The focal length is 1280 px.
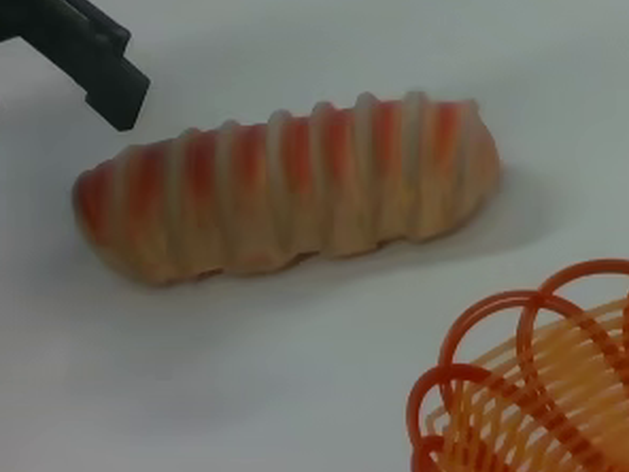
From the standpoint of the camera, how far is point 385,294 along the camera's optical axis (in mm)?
416

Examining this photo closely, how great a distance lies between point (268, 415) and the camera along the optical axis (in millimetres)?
378

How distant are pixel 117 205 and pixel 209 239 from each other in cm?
3.2

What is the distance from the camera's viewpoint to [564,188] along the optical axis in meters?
0.447

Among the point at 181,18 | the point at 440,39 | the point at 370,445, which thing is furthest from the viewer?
the point at 181,18

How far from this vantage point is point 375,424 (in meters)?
0.364

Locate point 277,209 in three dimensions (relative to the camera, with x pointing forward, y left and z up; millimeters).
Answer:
(427, 12, 9)

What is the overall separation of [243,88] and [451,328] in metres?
0.217

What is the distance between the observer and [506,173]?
464 millimetres

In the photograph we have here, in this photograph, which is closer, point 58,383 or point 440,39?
point 58,383

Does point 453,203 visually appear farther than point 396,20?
No

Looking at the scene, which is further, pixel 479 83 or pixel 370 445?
pixel 479 83

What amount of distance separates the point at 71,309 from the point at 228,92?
15.8cm

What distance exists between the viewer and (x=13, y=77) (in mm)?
638

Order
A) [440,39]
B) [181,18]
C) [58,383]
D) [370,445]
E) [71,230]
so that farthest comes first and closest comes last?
[181,18]
[440,39]
[71,230]
[58,383]
[370,445]

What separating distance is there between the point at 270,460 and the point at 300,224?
95mm

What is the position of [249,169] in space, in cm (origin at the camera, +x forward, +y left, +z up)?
(42.9, 2.1, 2.2)

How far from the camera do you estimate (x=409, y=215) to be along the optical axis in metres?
0.424

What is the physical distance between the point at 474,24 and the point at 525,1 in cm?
3.0

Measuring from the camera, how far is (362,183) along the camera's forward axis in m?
0.425

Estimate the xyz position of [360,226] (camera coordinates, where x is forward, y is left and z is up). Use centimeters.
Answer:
(42.8, -1.5, 0.3)

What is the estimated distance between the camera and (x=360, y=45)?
1.926 feet

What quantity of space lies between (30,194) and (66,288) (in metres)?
0.080
